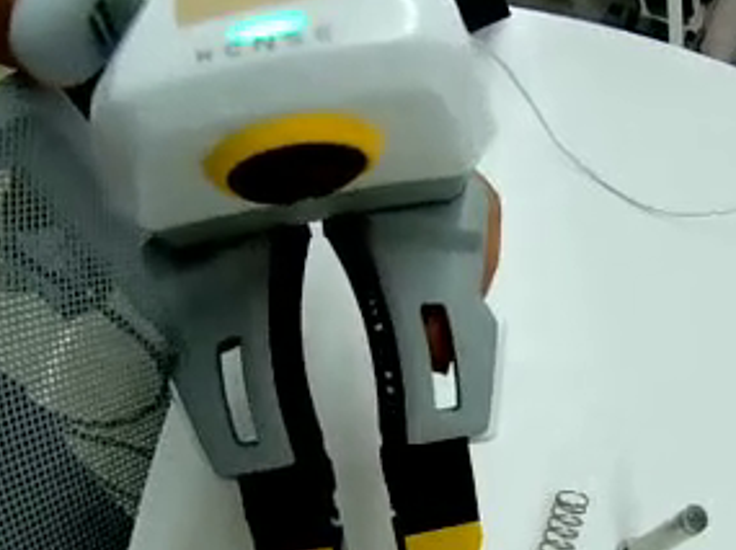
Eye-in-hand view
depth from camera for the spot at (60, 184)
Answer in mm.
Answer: about 234mm
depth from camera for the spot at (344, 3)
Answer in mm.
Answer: about 71mm
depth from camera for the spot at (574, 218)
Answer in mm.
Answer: about 350mm
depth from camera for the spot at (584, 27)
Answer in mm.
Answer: about 620mm
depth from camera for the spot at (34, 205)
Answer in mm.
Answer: about 228mm
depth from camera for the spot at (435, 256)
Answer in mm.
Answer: about 130mm
